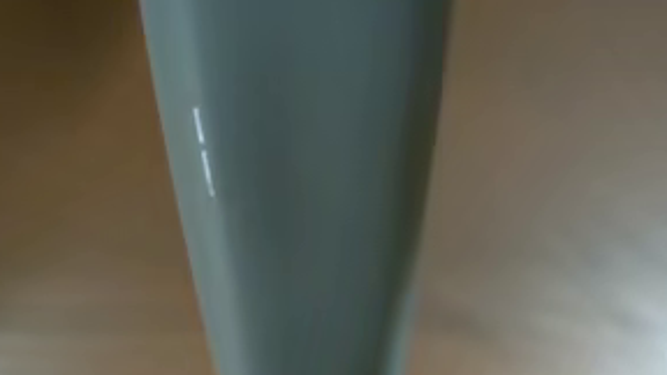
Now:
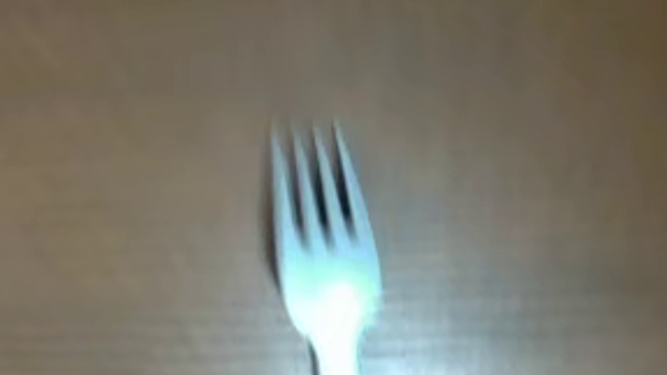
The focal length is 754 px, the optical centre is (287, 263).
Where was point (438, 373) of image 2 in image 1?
out of view
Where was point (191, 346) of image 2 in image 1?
out of view
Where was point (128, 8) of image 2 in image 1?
out of view
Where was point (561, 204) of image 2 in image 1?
out of view
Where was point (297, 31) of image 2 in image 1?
out of view
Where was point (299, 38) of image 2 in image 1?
out of view
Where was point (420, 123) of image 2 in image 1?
out of view
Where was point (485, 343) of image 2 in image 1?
out of view
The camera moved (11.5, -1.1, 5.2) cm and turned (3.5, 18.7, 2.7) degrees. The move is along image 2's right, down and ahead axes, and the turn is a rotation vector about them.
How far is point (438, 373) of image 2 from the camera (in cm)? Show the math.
In image 1: out of view, so can't triangulate
Estimated depth ≈ 22.4 cm
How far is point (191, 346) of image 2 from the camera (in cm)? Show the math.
In image 1: out of view, so can't triangulate
Estimated depth ≈ 20.7 cm
